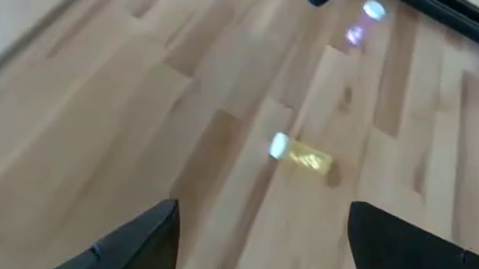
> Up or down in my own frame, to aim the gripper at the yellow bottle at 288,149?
down
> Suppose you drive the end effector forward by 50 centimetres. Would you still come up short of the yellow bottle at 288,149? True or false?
false
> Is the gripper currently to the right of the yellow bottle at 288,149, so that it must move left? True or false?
false
